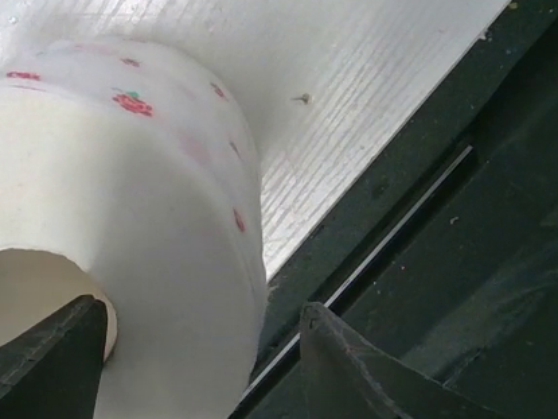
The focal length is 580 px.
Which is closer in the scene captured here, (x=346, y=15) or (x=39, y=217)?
(x=39, y=217)

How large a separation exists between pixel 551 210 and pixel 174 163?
0.612ft

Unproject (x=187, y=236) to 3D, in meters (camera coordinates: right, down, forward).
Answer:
(-0.020, 0.006, 0.125)

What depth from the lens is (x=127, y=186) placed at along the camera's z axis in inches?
4.62

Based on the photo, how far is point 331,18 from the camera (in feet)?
0.726

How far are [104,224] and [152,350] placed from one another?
0.035 m

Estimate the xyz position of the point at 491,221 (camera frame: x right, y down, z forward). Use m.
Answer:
(0.087, 0.005, 0.251)

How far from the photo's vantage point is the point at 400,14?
222 mm

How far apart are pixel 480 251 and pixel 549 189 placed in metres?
0.036

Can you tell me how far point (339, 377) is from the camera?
99 mm

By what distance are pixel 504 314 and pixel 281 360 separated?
10.2 cm

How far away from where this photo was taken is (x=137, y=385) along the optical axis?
13.8 centimetres

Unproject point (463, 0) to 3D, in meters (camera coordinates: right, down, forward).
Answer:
(0.066, -0.075, 0.221)

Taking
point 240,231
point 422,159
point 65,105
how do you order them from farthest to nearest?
point 422,159 → point 240,231 → point 65,105

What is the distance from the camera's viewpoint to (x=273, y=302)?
264 mm

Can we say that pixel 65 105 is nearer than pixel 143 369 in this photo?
Yes

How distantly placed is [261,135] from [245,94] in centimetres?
1.7

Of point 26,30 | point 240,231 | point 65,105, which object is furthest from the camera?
point 26,30

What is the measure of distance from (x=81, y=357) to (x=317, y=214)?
0.144m

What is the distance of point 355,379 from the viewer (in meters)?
0.092

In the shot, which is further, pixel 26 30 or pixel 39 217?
pixel 26 30

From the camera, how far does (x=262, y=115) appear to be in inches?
9.22

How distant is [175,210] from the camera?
0.122 metres
